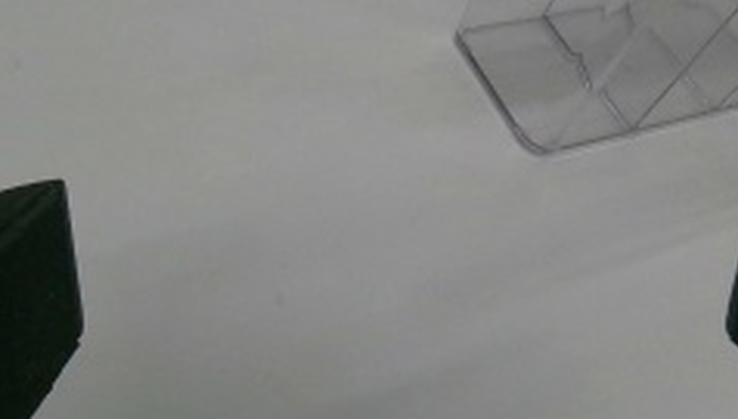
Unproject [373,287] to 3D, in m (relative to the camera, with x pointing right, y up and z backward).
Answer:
(0.001, -0.020, -0.178)

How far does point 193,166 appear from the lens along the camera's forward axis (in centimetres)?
18.7

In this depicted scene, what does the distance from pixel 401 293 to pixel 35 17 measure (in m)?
0.14

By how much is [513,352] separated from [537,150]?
0.236 feet

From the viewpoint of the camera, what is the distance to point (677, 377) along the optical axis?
185mm

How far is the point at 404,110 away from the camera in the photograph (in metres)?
0.22

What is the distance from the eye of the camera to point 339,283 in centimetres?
17.7

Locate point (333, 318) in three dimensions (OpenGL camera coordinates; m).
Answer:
(-0.009, -0.027, -0.171)

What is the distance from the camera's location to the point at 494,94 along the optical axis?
8.96 inches

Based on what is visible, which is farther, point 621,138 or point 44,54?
point 621,138

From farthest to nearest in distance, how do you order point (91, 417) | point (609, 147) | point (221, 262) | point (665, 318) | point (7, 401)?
point (609, 147) > point (665, 318) > point (221, 262) > point (91, 417) > point (7, 401)

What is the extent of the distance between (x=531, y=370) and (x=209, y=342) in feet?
0.27

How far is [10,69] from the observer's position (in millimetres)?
191

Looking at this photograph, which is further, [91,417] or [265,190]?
[265,190]

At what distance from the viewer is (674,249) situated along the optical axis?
0.21 metres

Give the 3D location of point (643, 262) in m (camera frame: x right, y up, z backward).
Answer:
(0.083, -0.016, -0.205)

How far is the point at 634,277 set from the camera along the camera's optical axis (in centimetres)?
20.0

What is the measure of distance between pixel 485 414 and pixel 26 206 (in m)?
0.12

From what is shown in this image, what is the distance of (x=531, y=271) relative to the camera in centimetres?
19.3

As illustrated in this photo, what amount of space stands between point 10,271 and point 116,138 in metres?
0.12

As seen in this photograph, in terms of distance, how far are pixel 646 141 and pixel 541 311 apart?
0.09 metres

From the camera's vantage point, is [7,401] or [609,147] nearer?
[7,401]

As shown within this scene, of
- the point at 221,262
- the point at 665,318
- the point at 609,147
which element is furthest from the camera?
the point at 609,147
